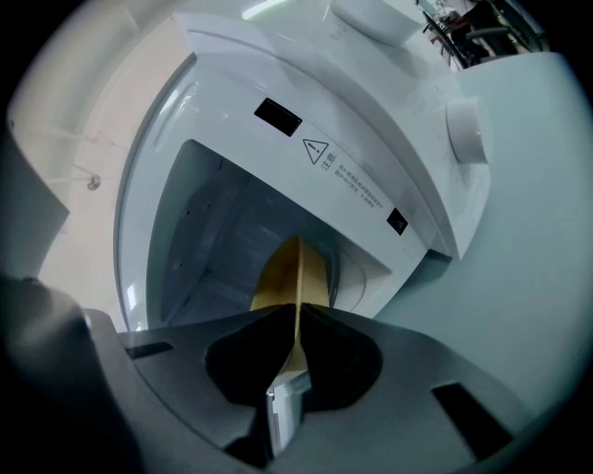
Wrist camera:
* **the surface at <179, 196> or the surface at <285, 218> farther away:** surface at <285, 218>
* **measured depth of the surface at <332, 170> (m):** 0.072
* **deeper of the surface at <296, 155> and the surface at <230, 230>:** surface at <230, 230>
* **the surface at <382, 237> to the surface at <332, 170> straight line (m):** 0.060
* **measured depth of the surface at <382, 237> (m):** 0.094
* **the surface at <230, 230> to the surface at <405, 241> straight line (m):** 0.339
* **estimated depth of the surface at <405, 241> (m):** 0.099
